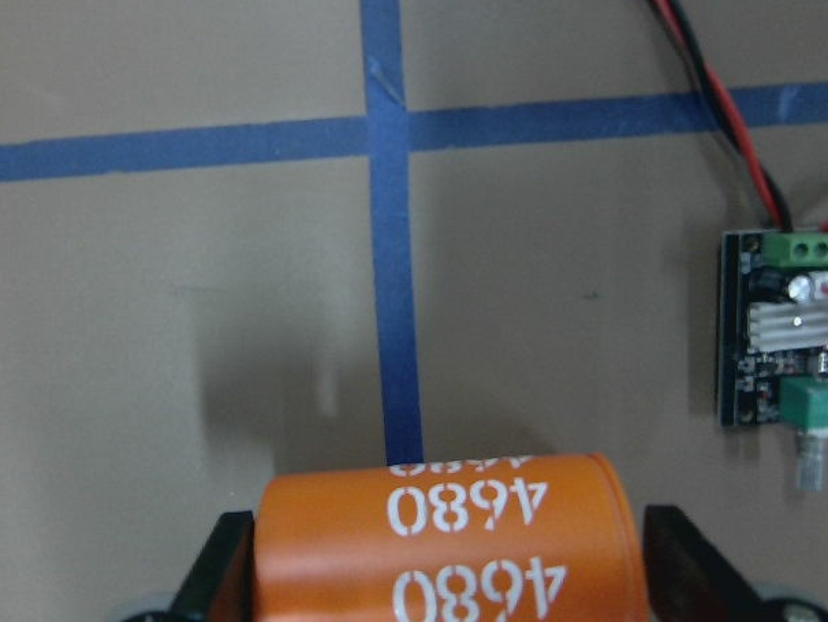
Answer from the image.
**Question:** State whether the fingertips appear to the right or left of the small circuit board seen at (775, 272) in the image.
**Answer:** Left

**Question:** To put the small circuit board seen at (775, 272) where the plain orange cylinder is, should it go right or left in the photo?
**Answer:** Left

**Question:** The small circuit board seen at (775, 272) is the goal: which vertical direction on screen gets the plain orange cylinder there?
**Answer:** Up

